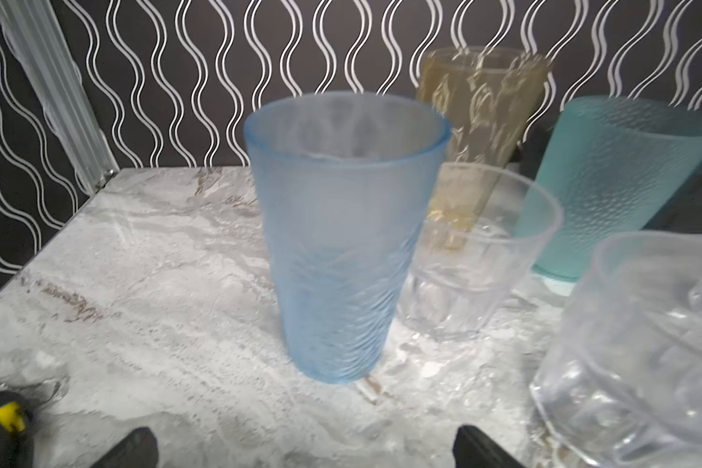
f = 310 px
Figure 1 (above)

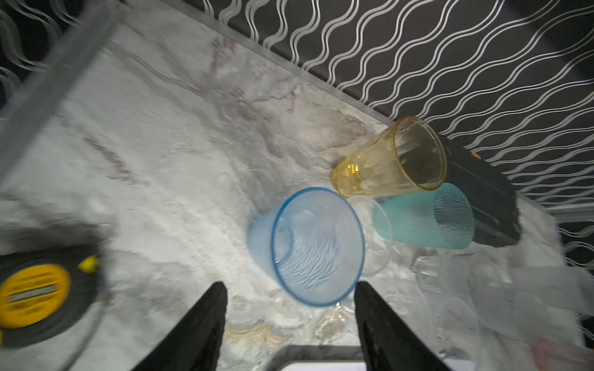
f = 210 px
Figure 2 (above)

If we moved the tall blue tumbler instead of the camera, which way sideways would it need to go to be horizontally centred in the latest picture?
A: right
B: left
B: left
